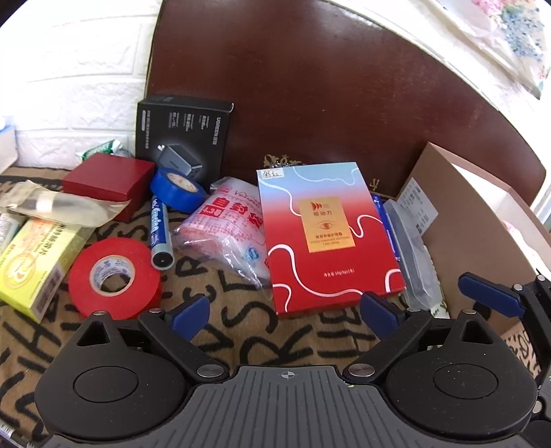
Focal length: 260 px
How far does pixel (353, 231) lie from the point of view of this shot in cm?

around 21 cm

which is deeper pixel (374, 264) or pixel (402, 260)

pixel (402, 260)

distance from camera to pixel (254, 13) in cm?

around 20 cm

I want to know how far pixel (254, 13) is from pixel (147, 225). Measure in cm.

around 25 cm

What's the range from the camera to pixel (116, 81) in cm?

around 22 cm

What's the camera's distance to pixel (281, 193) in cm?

around 23 cm

